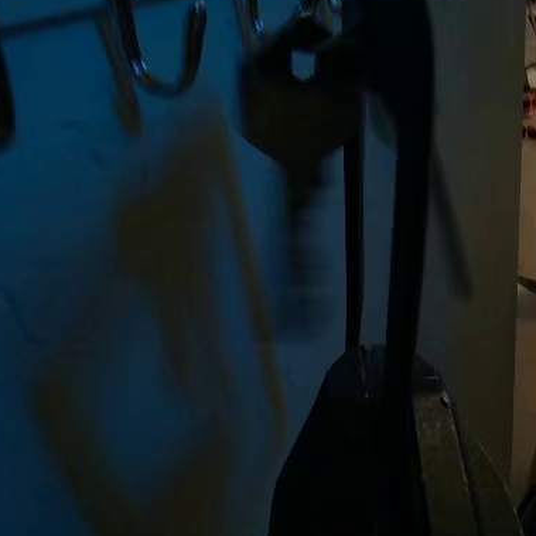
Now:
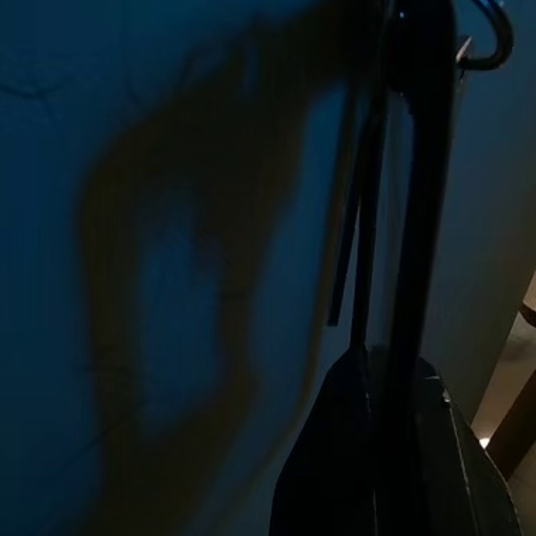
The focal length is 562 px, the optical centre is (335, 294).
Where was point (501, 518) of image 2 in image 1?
on the gripper
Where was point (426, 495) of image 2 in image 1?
on the gripper
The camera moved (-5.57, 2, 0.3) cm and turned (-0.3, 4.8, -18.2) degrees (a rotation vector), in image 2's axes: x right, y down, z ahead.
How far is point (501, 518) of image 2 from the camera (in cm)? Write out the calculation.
Same point in image 1: it moves with the camera, so can't triangulate
Estimated depth ≈ 6.7 cm
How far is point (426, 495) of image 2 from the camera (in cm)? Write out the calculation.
Same point in image 1: it moves with the camera, so can't triangulate
Estimated depth ≈ 6.8 cm
